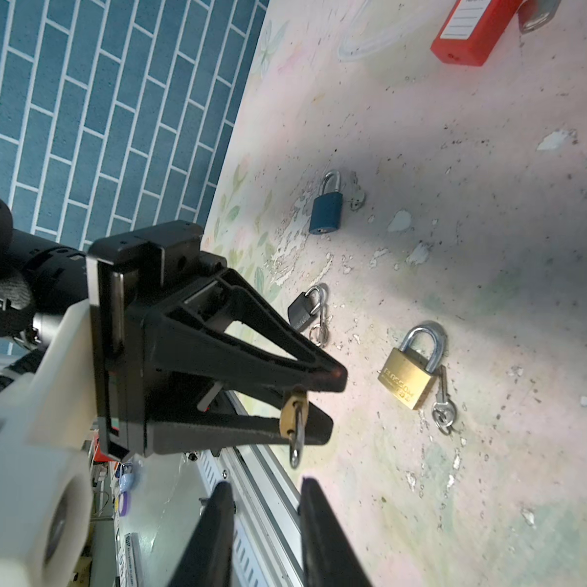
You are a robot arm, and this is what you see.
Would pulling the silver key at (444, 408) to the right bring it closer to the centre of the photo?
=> No.
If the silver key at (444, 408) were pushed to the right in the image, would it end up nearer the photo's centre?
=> No.
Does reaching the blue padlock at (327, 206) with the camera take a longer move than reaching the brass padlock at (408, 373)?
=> Yes.
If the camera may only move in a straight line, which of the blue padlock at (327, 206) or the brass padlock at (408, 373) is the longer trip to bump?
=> The blue padlock.
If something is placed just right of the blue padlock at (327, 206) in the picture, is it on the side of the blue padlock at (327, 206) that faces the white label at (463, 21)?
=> Yes.
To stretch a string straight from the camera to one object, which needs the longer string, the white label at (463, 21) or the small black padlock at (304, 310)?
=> The small black padlock.
